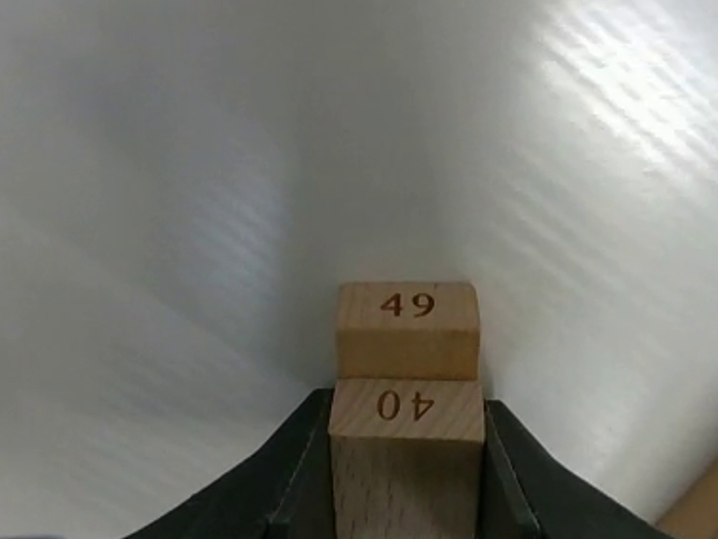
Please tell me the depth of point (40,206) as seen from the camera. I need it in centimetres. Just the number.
13.1
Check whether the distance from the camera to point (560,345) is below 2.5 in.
no
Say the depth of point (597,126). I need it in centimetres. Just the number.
11.8
